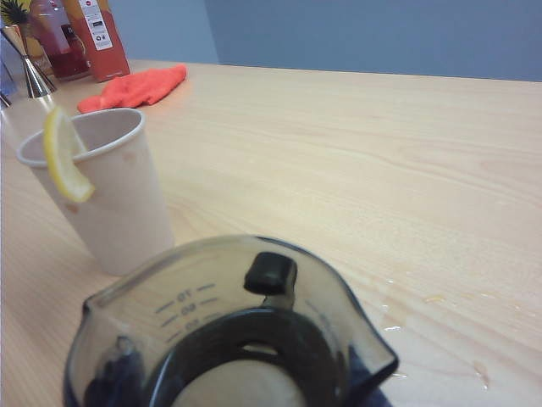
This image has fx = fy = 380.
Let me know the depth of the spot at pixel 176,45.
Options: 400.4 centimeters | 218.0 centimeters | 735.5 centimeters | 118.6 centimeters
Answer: 218.0 centimeters
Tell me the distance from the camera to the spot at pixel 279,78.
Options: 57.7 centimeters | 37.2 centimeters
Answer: 57.7 centimeters
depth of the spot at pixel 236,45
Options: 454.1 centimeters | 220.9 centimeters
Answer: 220.9 centimeters
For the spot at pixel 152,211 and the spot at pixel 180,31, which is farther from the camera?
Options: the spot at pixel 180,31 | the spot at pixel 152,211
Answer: the spot at pixel 180,31
